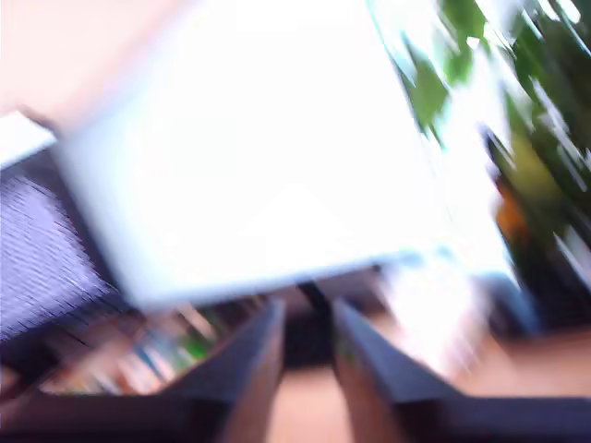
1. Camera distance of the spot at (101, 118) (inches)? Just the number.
23.9
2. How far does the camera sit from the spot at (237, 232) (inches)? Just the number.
22.4
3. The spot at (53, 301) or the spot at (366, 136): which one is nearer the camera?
spot at (366, 136)
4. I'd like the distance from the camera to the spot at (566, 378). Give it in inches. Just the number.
13.9
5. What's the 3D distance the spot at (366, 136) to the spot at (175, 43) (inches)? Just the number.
10.2
